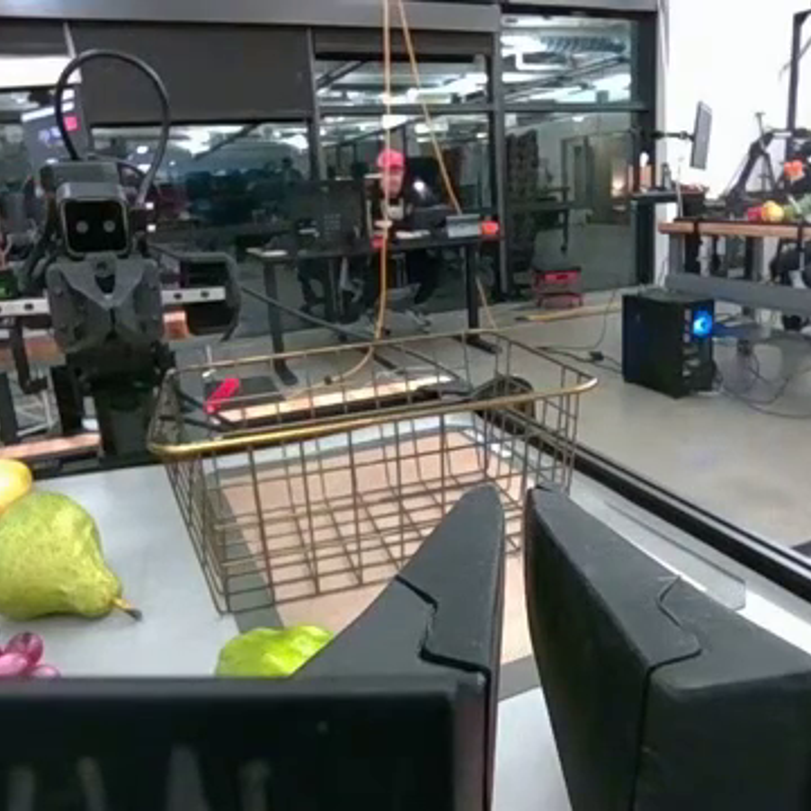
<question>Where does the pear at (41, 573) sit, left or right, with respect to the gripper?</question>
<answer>left</answer>
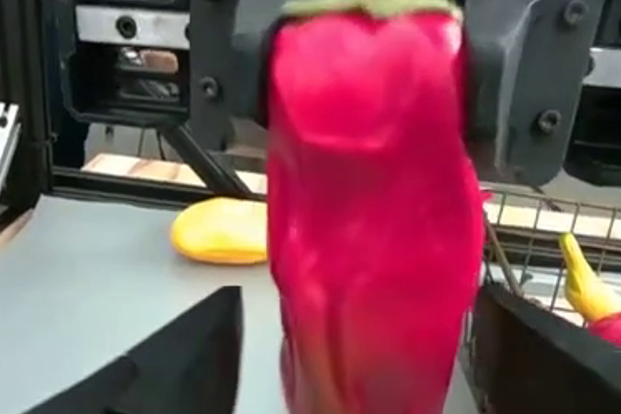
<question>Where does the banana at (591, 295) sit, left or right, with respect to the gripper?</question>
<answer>right</answer>
